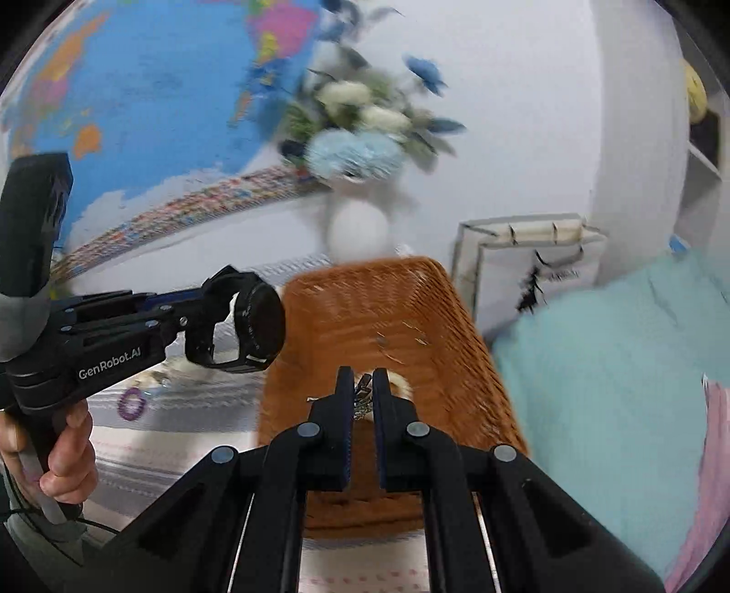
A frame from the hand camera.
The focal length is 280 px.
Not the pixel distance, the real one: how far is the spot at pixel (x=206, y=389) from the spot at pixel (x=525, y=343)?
0.378 metres
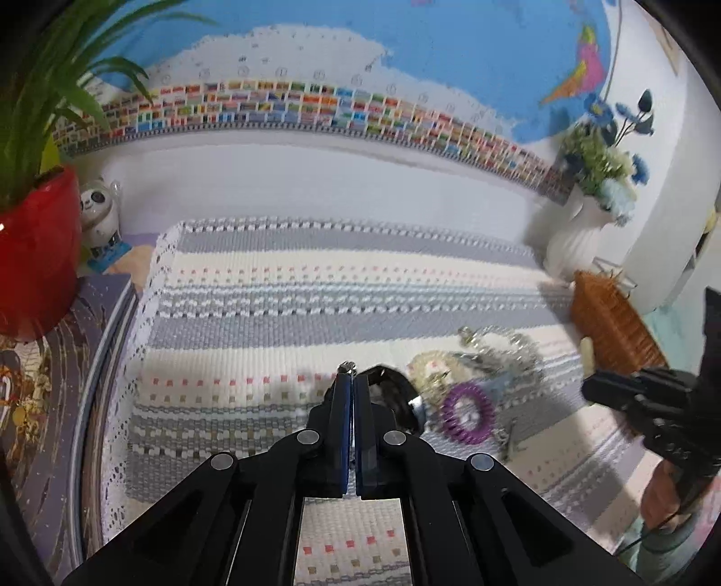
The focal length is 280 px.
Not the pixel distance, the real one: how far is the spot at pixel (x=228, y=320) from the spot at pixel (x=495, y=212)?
0.419 metres
